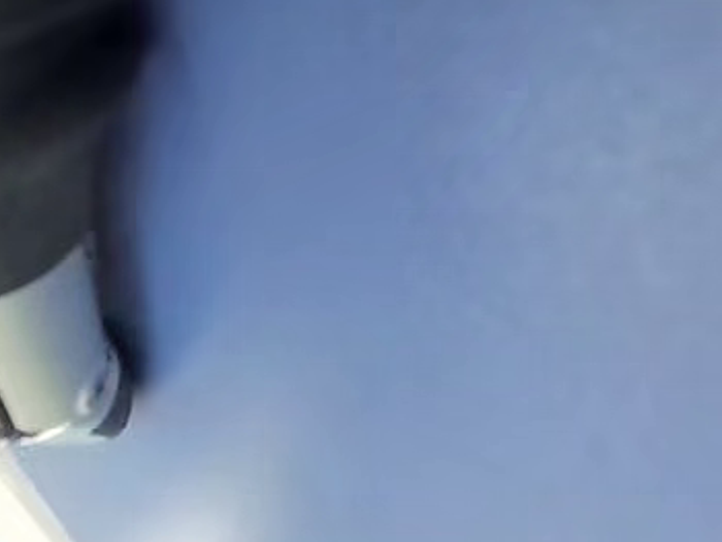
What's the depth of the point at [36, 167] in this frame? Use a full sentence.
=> From the viewpoint of this photo, the point at [36, 167] is 61mm away.
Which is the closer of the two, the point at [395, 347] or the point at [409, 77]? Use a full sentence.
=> The point at [395, 347] and the point at [409, 77] differ in depth, and the closer of them is the point at [409, 77].
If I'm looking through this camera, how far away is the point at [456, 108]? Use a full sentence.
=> The z-distance from the camera to the point at [456, 108] is 70mm.
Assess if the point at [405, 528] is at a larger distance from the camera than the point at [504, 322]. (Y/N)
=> Y
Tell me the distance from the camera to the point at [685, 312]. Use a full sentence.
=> The image puts the point at [685, 312] at a depth of 79mm.
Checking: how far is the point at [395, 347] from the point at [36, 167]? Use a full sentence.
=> A string stretched from the point at [395, 347] to the point at [36, 167] would measure 55mm.
